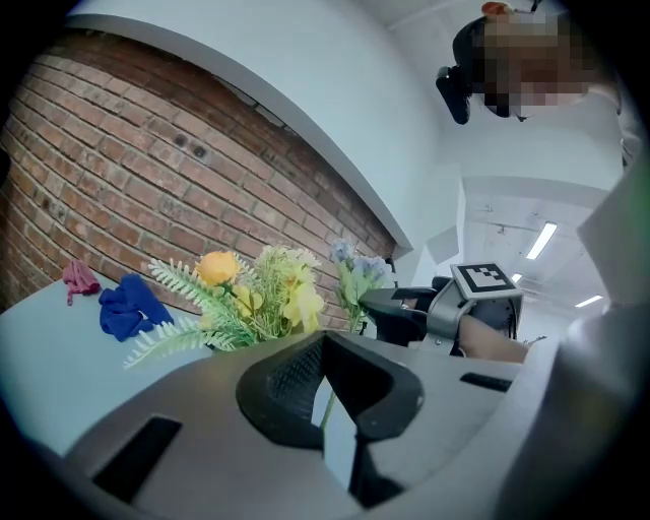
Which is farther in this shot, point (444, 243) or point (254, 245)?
point (444, 243)

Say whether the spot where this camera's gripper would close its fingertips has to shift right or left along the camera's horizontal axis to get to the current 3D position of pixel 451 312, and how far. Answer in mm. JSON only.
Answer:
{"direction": "right", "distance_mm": 102}

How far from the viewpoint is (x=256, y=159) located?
41.2 cm

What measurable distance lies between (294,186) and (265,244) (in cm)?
22.4

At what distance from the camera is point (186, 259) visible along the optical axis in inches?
13.66

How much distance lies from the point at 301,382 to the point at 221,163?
1.729 feet

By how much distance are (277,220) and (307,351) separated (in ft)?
1.544

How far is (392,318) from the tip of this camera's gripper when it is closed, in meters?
0.098

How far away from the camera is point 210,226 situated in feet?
1.232

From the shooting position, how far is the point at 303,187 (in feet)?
1.723

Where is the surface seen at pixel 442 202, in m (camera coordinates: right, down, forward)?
(0.776, -0.354, 0.819)

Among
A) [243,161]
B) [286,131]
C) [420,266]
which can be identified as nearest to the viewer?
[243,161]

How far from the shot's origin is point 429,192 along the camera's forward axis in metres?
0.907

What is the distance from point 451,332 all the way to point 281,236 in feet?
1.644

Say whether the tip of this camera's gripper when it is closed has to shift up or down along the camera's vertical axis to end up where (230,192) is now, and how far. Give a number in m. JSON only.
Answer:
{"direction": "up", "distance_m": 0.242}

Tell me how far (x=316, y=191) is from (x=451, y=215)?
82.6cm

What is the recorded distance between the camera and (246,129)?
36.7cm

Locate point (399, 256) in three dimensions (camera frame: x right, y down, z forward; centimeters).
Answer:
(49.4, -0.3, 92.5)

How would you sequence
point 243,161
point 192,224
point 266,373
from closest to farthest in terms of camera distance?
point 266,373 < point 192,224 < point 243,161

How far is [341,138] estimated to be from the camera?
42.2cm

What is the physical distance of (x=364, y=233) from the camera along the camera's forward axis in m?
0.761

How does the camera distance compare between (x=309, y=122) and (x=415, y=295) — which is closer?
(x=415, y=295)

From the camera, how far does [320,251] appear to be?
2.035 ft

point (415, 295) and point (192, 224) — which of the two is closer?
point (415, 295)

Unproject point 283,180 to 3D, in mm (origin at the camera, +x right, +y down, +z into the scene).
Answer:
(-132, -259, 478)

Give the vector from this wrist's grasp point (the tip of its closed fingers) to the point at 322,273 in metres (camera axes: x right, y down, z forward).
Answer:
(-0.010, 0.018, 0.536)
